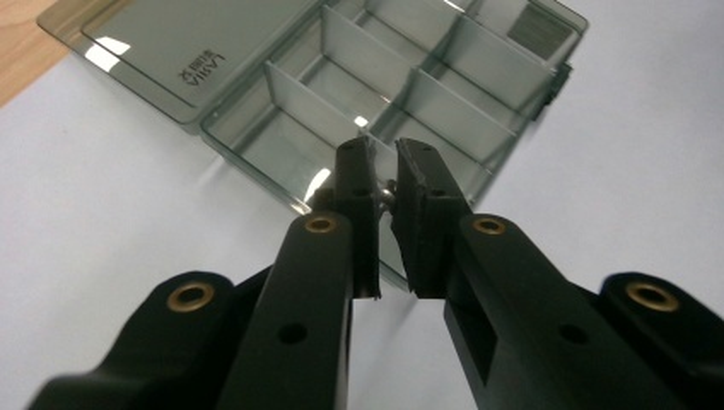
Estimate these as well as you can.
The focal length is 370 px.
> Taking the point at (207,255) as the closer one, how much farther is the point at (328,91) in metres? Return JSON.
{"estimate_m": 0.036}
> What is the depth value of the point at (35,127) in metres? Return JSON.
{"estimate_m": 0.208}
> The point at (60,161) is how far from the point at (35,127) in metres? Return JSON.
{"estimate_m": 0.027}
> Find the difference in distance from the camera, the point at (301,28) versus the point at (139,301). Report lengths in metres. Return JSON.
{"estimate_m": 0.037}
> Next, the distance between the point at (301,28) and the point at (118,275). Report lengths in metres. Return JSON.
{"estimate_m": 0.173}
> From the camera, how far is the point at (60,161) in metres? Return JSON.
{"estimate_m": 0.204}
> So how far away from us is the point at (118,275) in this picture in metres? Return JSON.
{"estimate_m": 0.191}
